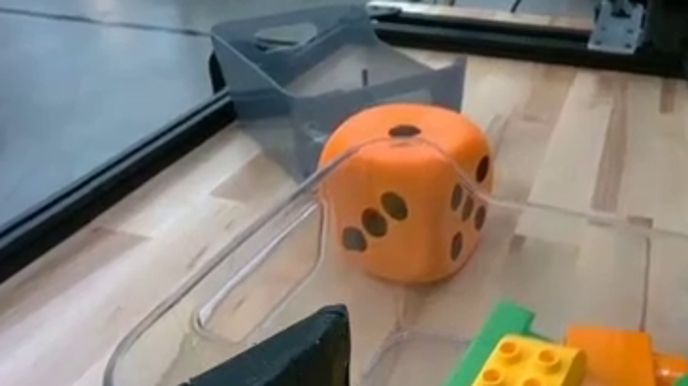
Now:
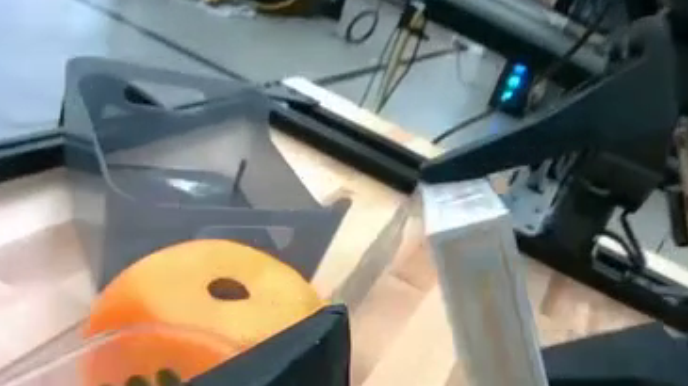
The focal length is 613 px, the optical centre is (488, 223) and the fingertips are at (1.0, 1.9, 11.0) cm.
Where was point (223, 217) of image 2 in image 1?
[374, 95]
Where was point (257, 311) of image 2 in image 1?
[432, 137]
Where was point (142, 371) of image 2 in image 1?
[371, 203]
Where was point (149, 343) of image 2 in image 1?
[371, 172]
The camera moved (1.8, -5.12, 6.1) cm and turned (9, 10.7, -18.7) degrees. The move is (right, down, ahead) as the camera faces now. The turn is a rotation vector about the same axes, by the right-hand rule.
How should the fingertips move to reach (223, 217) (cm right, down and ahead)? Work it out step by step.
In image 1: (374, 95)
Lens distortion: small
Corrected for the turn = (374, 95) rotated by (-9, -10.7, 18.7) degrees = (290, 139)
Disparity in y = 139 − 217 = -78 px
Pixels from centre = 139 − 223 = -84 px
Depth = (focal length × move down − pixels from centre × move ahead) / disparity = (613 × (-5.12) − (-84) × 6.1) / (-78) = (-3138.56 − (-512.4)) / (-78) = -2626.16 / (-78) = 33.7 cm
Right of the camera = (x − centre x) × depth / focal length = (223 − 488) × 33.7 / 613 = -14.6 cm
Down from the camera = (y − centre y) × depth / focal length = (217 − 223) × 33.7 / 613 = -0.3 cm
Offset = (right, down, depth) − fingertips = (-14.6, -0.3, 33.7) − (1.0, 1.9, 11.0) = (-15.6, -2.2, 22.7) cm
Would the fingertips close on that exact spot? no
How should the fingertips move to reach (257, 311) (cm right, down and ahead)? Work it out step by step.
In image 1: (432, 137)
Lens distortion: small
Corrected for the turn = (432, 137) rotated by (-9, -10.7, 18.7) degrees = (332, 199)
Disparity in y = 199 − 311 = -112 px
Pixels from centre = 199 − 223 = -24 px
Depth = (focal length × move down − pixels from centre × move ahead) / disparity = (613 × (-5.12) − (-24) × 6.1) / (-112) = (-3138.56 − (-146.4)) / (-112) = -2992.16 / (-112) = 26.7 cm
Right of the camera = (x − centre x) × depth / focal length = (257 − 488) × 26.7 / 613 = -10.1 cm
Down from the camera = (y − centre y) × depth / focal length = (311 − 223) × 26.7 / 613 = 3.8 cm
Offset = (right, down, depth) − fingertips = (-10.1, 3.8, 26.7) − (1.0, 1.9, 11.0) = (-11.1, 1.9, 15.7) cm
Would the fingertips close on that exact spot? no
